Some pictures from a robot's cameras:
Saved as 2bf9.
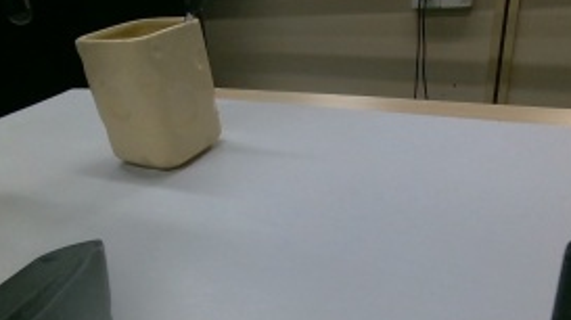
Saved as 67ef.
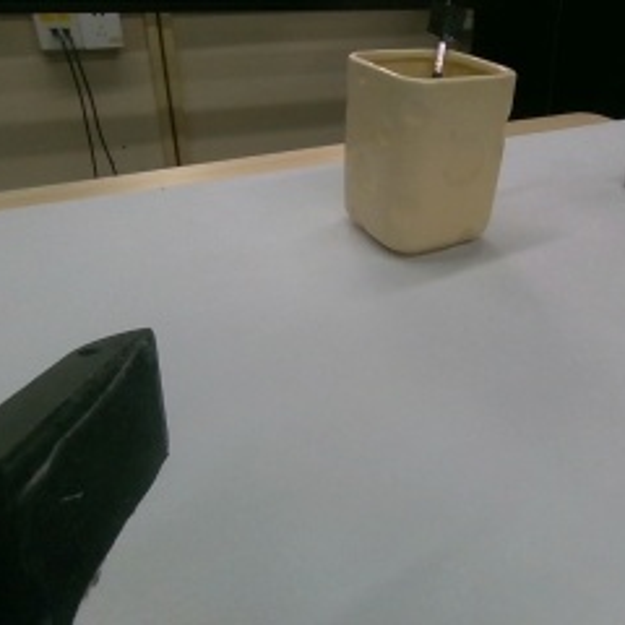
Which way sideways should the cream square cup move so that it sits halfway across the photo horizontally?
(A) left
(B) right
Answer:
A
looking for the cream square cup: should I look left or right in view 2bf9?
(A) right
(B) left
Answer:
B
